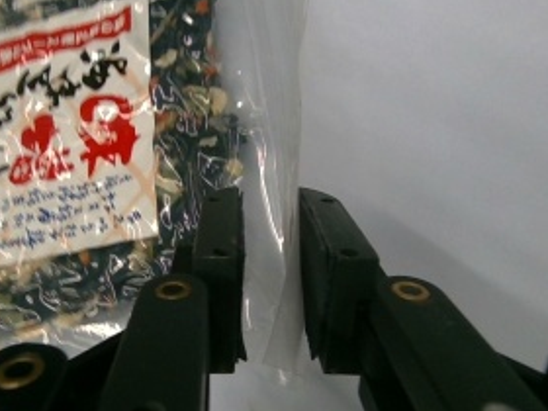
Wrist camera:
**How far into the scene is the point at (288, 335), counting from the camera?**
10.3 cm

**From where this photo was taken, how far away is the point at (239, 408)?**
12.0 cm

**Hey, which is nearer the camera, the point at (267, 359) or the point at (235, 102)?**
the point at (267, 359)

